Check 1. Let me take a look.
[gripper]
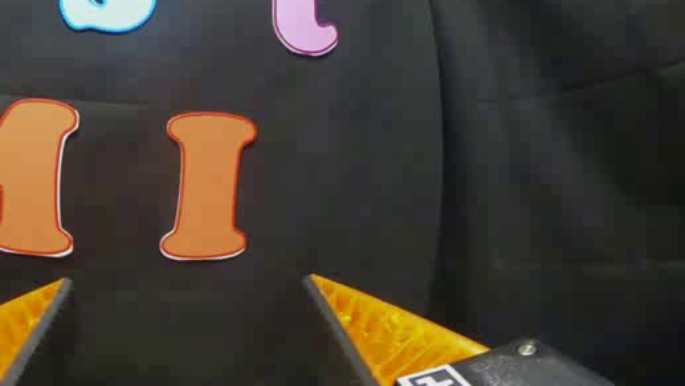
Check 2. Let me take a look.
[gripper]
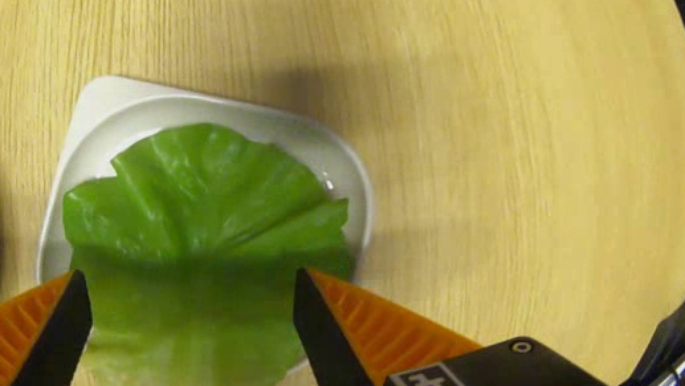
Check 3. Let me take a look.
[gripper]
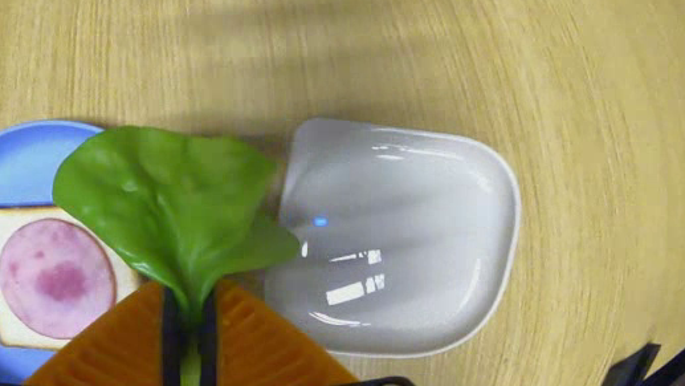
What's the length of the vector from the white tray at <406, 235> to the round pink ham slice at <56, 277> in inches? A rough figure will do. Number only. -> 8
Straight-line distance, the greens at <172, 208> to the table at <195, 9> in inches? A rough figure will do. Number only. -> 7
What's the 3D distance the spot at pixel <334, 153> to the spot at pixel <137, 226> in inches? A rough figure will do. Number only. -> 5
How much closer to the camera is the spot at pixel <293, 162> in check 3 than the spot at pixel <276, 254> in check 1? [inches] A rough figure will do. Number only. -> 22
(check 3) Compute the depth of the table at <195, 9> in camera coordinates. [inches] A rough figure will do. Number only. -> 10
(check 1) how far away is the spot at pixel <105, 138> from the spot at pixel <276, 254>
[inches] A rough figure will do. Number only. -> 15
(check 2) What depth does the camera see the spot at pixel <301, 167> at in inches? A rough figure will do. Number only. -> 7
